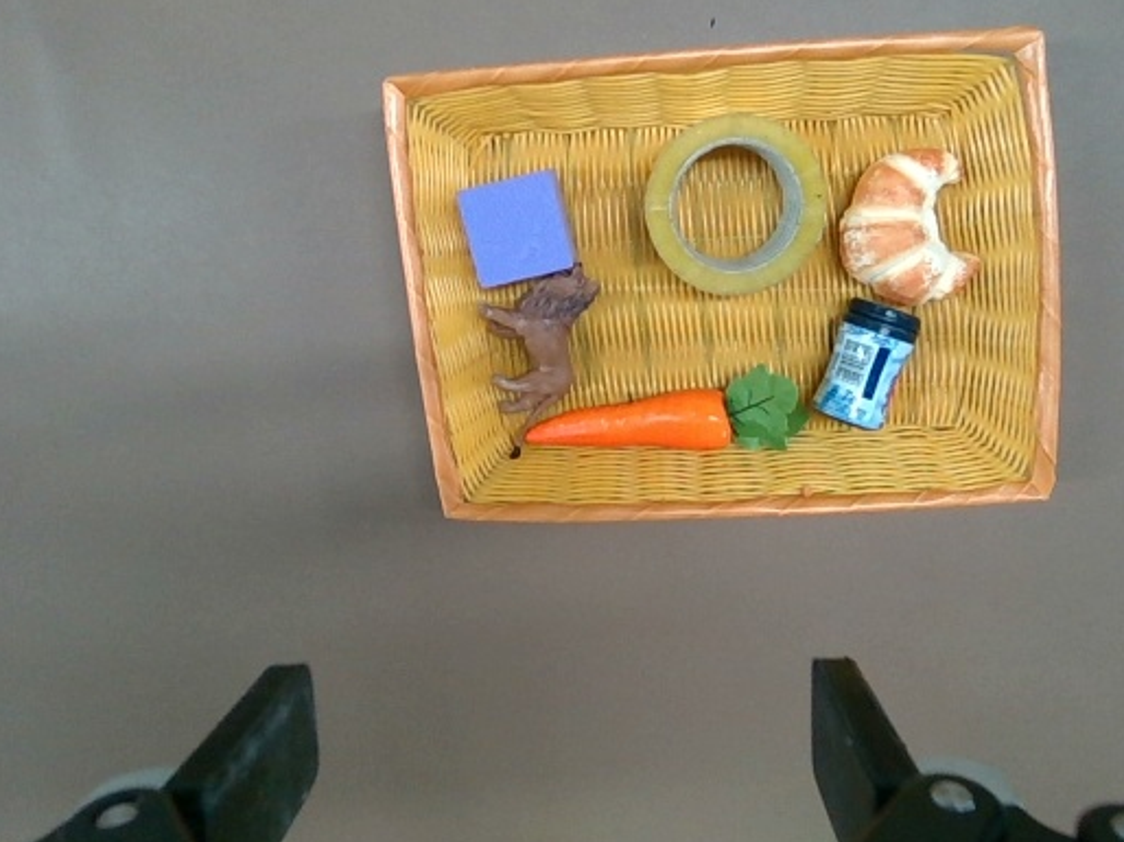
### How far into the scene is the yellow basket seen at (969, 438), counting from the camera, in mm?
Approx. 571 millimetres.

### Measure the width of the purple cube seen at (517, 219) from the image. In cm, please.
Approx. 6.3 centimetres.

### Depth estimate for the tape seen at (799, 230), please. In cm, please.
Approx. 52.2 centimetres.

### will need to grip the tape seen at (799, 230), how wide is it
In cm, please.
Approx. 11.0 centimetres.

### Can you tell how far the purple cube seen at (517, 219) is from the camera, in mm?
Approx. 513 millimetres.

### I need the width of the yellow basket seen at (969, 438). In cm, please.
Approx. 39.4 centimetres.

